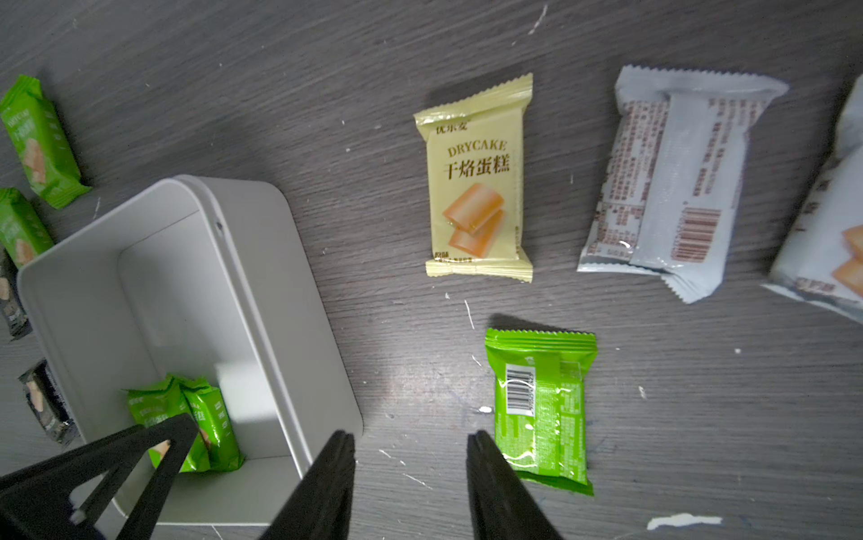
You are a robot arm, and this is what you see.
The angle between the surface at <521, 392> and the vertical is 86°.
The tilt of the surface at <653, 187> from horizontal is 5°.
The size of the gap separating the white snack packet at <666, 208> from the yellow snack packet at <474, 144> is 0.02 m.
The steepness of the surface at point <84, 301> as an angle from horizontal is 85°.
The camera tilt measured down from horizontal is 71°.
